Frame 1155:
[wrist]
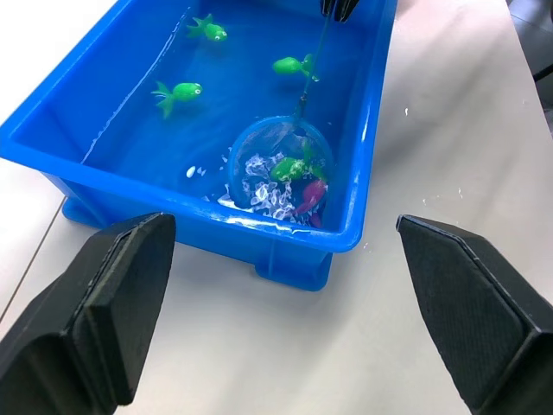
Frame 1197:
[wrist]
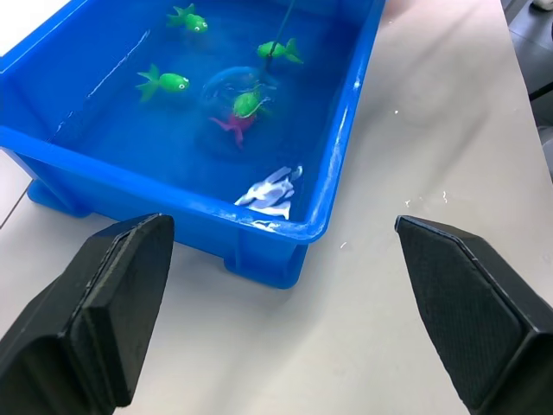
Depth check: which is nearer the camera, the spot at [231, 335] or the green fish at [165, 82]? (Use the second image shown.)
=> spot at [231, 335]
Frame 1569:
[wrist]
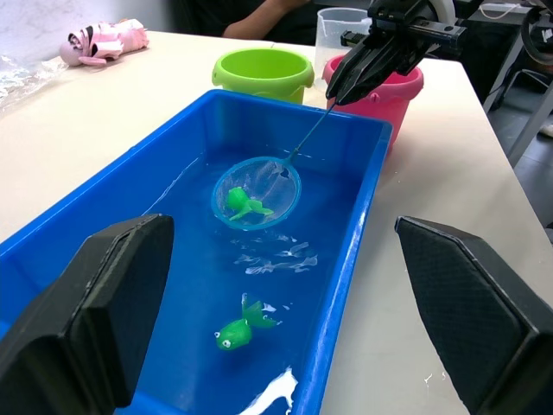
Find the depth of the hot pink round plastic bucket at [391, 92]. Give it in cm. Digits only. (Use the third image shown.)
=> 30.7
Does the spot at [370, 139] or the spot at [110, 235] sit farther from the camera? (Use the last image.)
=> spot at [370, 139]
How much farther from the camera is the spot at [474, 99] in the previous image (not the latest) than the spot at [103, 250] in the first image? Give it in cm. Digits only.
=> 24.4
